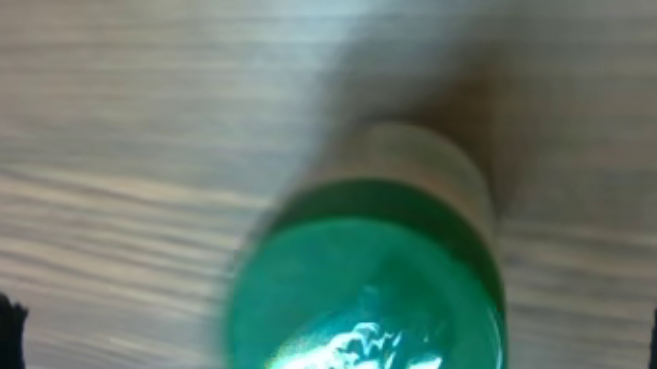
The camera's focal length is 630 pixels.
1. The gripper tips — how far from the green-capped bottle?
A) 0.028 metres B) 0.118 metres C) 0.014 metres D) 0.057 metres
A) 0.028 metres
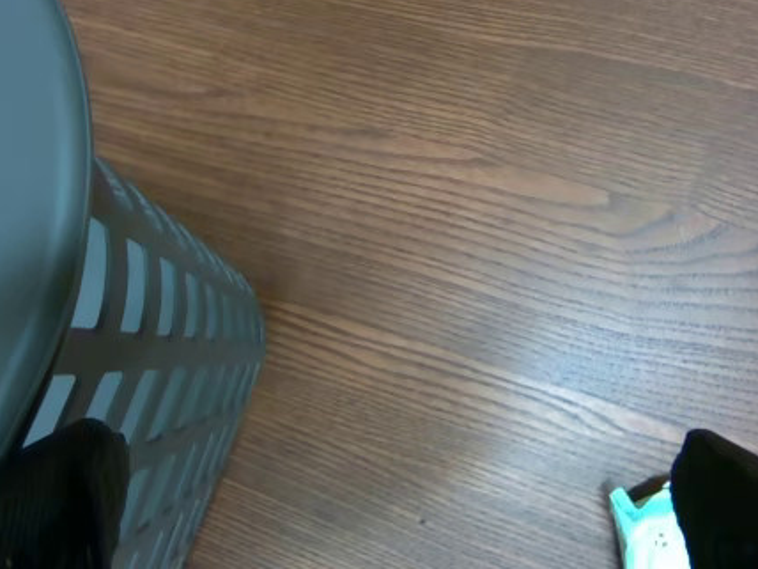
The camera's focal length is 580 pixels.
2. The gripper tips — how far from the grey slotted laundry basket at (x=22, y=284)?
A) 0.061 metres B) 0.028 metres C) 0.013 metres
A) 0.061 metres
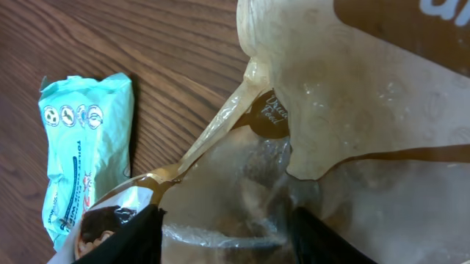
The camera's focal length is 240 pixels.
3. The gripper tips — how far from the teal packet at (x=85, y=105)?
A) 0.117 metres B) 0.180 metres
A) 0.117 metres
